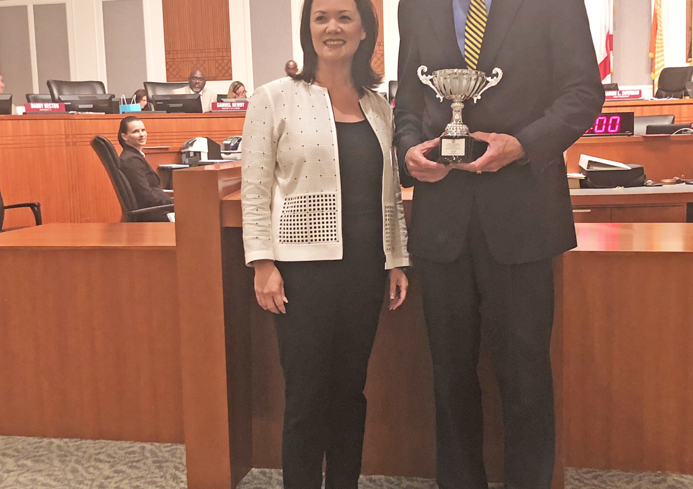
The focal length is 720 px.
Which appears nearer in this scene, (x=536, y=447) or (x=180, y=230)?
(x=536, y=447)

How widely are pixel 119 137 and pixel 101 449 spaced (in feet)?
8.71

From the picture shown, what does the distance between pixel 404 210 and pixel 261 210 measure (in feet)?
1.50

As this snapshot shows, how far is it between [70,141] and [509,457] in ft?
16.3

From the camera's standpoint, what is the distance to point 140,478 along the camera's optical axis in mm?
2042

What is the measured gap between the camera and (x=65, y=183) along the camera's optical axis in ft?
18.8

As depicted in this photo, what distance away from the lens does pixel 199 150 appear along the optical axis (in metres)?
5.07

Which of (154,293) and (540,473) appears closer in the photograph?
(540,473)

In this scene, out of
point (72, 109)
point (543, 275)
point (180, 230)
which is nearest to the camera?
point (543, 275)

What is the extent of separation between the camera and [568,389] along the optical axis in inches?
75.6

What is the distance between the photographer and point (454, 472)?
5.52 ft

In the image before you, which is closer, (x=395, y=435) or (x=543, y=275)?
(x=543, y=275)

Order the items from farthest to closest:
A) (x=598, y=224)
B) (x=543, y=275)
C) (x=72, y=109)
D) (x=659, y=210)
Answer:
(x=72, y=109), (x=659, y=210), (x=598, y=224), (x=543, y=275)

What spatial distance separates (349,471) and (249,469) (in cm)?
46

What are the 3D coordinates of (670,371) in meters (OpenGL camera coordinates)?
(0.84, -0.33, -1.86)

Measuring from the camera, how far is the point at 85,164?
576 cm

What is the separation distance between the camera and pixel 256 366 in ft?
6.77

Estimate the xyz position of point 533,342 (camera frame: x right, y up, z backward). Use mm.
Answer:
(402, -210, -1552)

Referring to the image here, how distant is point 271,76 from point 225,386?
769 cm

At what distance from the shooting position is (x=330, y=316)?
5.28 feet

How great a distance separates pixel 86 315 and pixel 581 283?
1.43 meters

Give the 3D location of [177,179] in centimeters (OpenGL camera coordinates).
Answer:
(-43, 17, -186)

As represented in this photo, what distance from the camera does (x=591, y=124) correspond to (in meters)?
1.47
